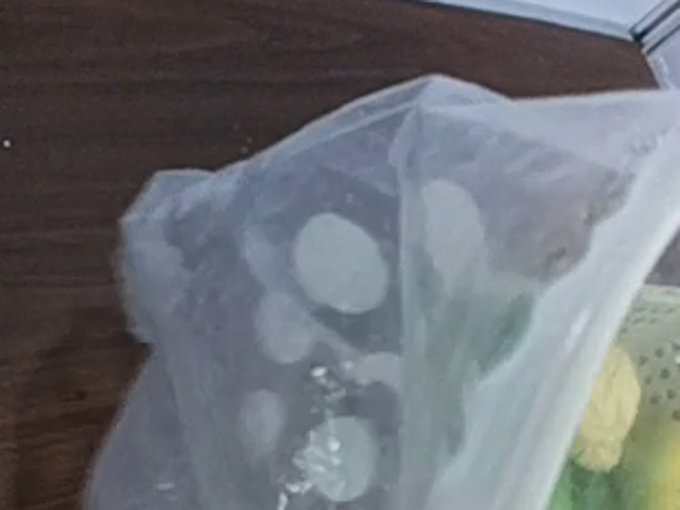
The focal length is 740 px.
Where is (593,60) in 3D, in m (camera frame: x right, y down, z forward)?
(0.234, -0.191, 0.664)

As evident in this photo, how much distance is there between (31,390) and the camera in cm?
33.0

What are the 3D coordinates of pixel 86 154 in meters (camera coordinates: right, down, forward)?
(-0.141, -0.058, 0.398)

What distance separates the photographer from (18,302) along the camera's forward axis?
1.135 ft

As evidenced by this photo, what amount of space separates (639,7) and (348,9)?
0.37 metres

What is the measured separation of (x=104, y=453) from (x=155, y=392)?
0.126ft

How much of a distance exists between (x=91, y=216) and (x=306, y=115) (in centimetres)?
16.0

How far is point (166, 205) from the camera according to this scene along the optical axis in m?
0.40

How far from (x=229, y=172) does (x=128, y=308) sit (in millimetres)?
102

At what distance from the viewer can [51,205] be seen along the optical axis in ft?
1.24

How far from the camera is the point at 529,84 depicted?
1.961 feet

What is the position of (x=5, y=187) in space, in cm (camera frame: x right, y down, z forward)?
(-17.8, -4.0, 37.0)

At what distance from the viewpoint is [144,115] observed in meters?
0.42

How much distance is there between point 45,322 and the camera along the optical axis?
1.141 ft

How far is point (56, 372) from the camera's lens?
1.111 feet

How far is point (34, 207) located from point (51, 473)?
13.8 cm

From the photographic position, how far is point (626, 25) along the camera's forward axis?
29.29 inches
